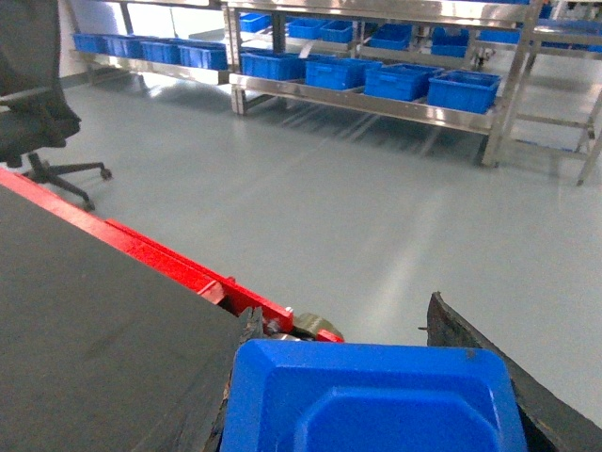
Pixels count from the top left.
Q1. Could you work out the distance between point (161, 400) and point (142, 250), in m? Reply in plain English.
A1. Close to 0.225 meters.

Q2. What's the z-distance of the office chair from the camera, in m? Reply in plain English. If something is missing from the image, reply "n/a".
A2. Roughly 1.816 meters.

Q3. Next, the distance between point (144, 361) and the dark conveyor belt near (95, 321). I need it in m. Reply in plain English. If something is missing from the image, reply "n/a".
A3. Approximately 0.083 meters.

Q4. Please compute the straight-line distance between point (181, 417) and the red side rail near (179, 264). I need it in m. Reply in plain English. If something is missing from the image, reply "n/a".
A4. Best guess: 0.434 meters.

Q5. What margin of depth does point (71, 210) have over point (97, 373), in m? Reply in plain English.
A5. The gap is 0.229 meters.

